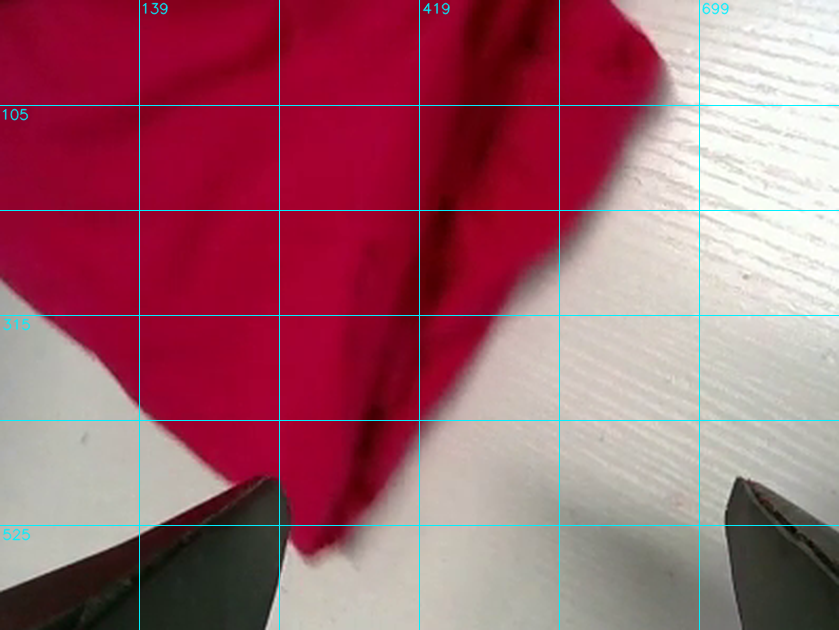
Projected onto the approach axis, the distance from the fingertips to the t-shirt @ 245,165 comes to 14.6 centimeters.
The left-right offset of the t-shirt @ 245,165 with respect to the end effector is 9.0 centimeters to the left.
